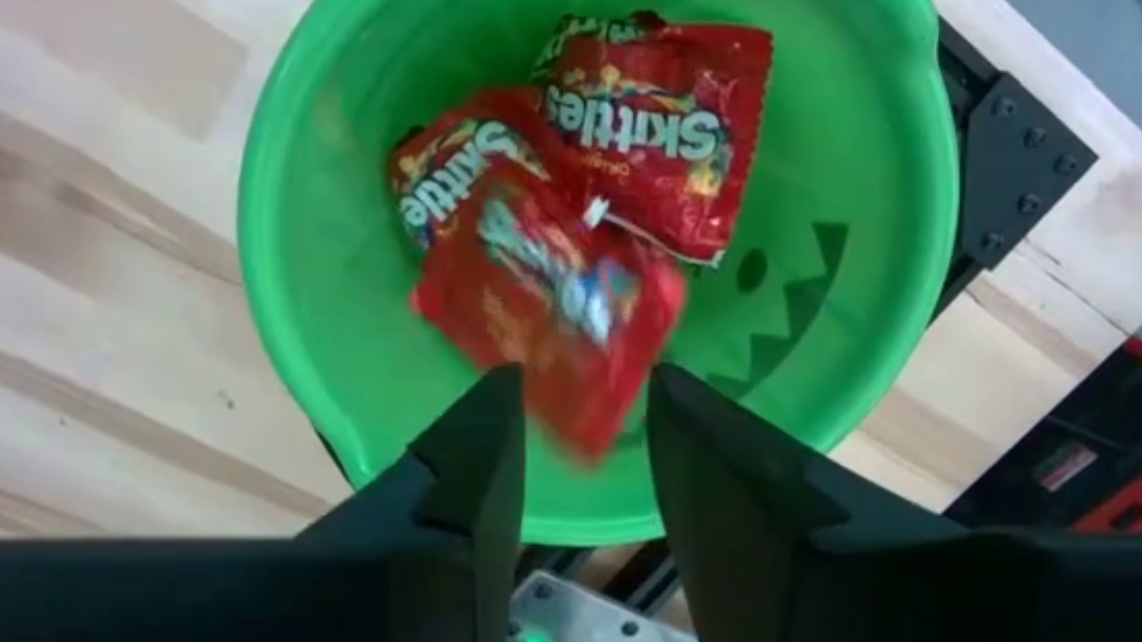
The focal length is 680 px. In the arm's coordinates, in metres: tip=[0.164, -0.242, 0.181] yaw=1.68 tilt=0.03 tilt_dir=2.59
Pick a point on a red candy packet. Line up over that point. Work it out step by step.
Red candy packet: at (553, 312)
Where the gripper would land: (569, 250)
Error right in the image ≈ -0.005 m
Error up in the image ≈ -0.018 m
Image right, in the arm's axes = (cos(yaw), sin(yaw)) = (cos(1.68), sin(1.68)) = (-0.109, 0.994)
Image up, in the arm's axes = (-sin(yaw), cos(yaw)) = (-0.994, -0.109)
Move = error right × image right + error up × image up = -0.005 × (-0.109, 0.994) + (-0.018) × (-0.994, -0.109) = (0.018, -0.003) m
Goal = tip + move = (0.164, -0.242) + (0.018, -0.003) = (0.182, -0.245) m
Length of the move = √(0.018² + (-0.003)²) = 0.018 m
Lined up already (within 0.02 m)? 0.018 < 0.02, so yes
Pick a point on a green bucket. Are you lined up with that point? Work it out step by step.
Green bucket: at (875, 188)
Where the gripper would land: (569, 250)
Error right in the image ≈ 0.080 m
Error up in the image ≈ 0.019 m
Image right, in the arm's axes = (cos(yaw), sin(yaw)) = (cos(1.68), sin(1.68)) = (-0.109, 0.994)
Image up, in the arm's axes = (-sin(yaw), cos(yaw)) = (-0.994, -0.109)
Move = error right × image right + error up × image up = 0.080 × (-0.109, 0.994) + 0.019 × (-0.994, -0.109) = (-0.028, 0.077) m
Goal = tip + move = (0.164, -0.242) + (-0.028, 0.077) = (0.136, -0.165) m
Length of the move = √((-0.028)² + 0.077²) = 0.082 m
Lined up (within 0.02 m)? 0.082 ≥ 0.02, so no
